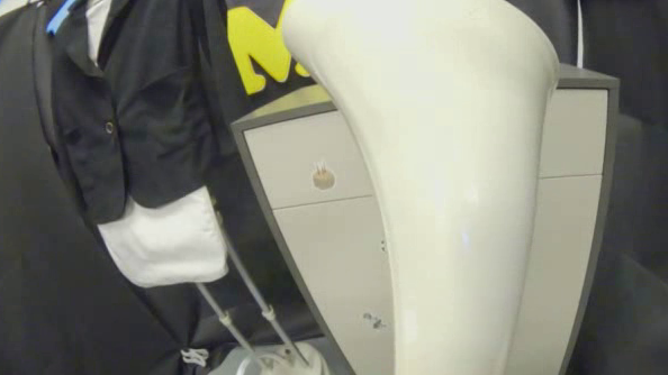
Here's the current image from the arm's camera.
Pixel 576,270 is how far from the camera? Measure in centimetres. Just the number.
46.8
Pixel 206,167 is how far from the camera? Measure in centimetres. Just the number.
59.7
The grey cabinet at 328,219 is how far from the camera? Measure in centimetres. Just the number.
53.5
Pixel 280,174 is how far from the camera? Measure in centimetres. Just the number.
51.5
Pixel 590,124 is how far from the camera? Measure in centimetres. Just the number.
35.5
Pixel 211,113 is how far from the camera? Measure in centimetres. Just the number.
61.1
